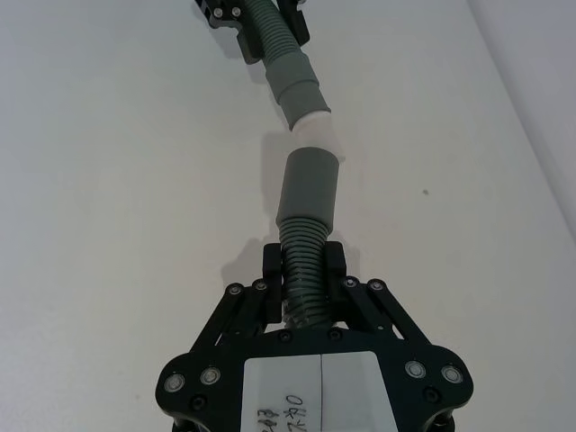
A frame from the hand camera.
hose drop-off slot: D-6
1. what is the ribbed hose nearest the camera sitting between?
it's between the black fingers of the near gripper.
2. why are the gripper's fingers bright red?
they aren't red, the gripper's fingers are black.
3. Camera-to-hollow cuff at (312, 184) range (mm)?
174 mm.
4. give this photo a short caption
grippers holding two hose ends
5. Which has the lower depth value, the spot at pixel (292, 399) or the spot at pixel (482, 349)?
The spot at pixel (292, 399).
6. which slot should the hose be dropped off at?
the hose should go to slot D-6.
